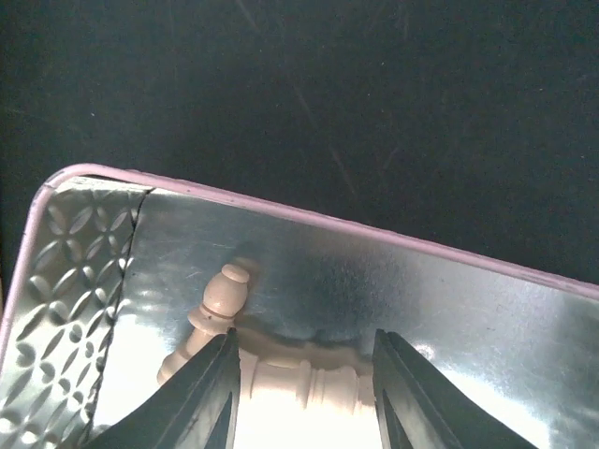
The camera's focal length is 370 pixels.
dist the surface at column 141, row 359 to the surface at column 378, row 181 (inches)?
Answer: 4.0 inches
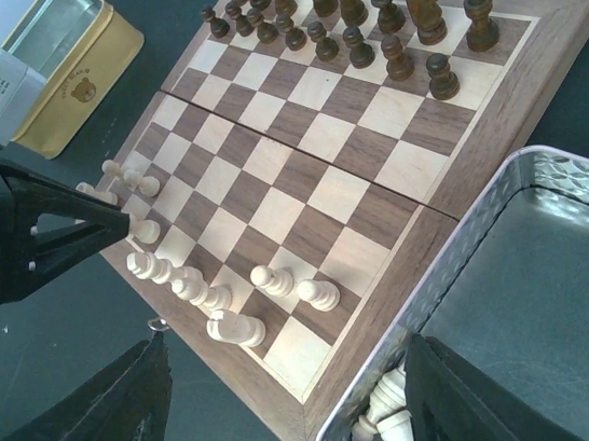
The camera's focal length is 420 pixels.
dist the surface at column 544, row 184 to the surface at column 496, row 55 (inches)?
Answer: 3.1 inches
